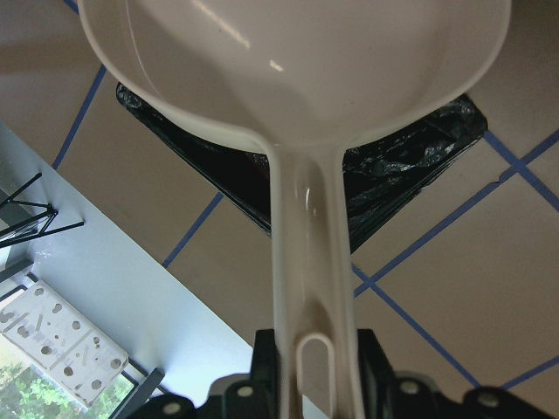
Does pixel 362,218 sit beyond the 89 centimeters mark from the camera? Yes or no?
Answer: no
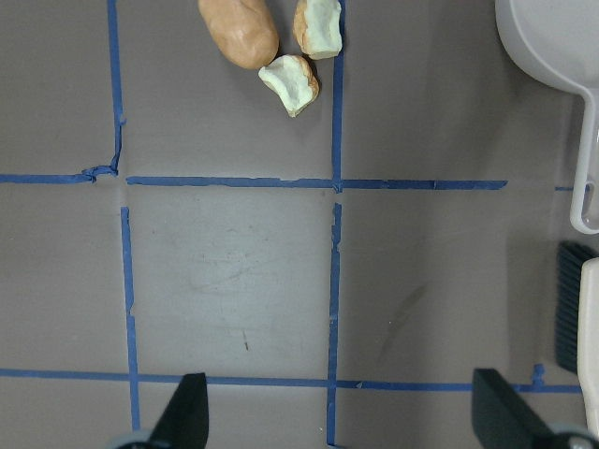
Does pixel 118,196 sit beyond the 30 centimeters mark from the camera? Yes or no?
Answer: yes
